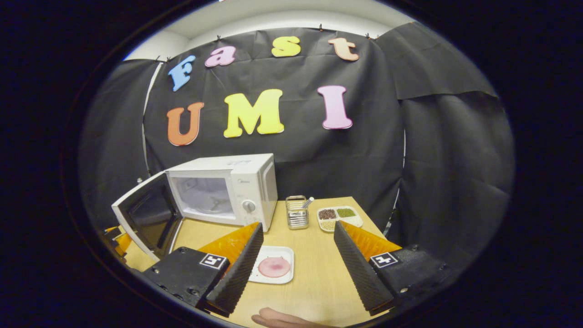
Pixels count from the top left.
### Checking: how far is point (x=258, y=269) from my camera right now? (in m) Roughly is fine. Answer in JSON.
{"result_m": 0.28}

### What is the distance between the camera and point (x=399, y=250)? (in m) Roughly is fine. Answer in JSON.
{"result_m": 0.06}

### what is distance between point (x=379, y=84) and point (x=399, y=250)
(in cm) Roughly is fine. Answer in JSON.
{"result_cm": 98}

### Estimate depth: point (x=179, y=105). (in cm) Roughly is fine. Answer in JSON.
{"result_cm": 65}

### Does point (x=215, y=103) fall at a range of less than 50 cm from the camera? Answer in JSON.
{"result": false}

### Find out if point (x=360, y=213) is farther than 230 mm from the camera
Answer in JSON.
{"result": true}

